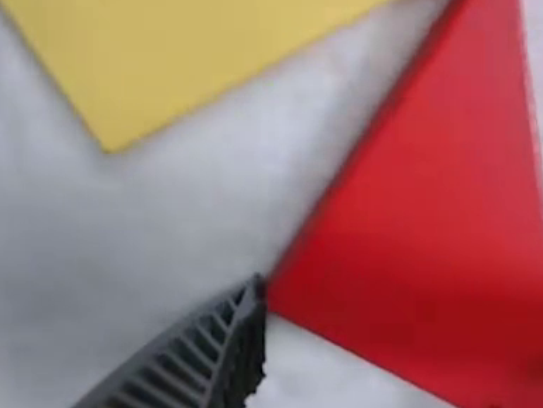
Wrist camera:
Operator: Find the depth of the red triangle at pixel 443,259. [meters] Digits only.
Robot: 0.108
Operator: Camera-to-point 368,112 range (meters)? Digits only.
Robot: 0.104
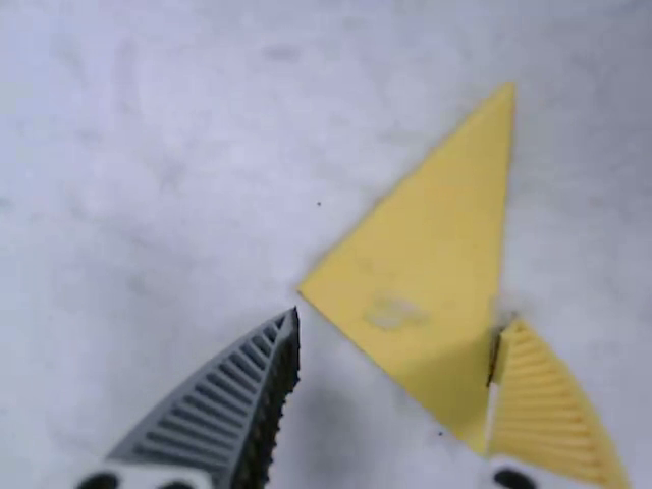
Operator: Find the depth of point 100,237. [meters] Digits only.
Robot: 0.134
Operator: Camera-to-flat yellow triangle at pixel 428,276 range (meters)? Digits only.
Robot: 0.118
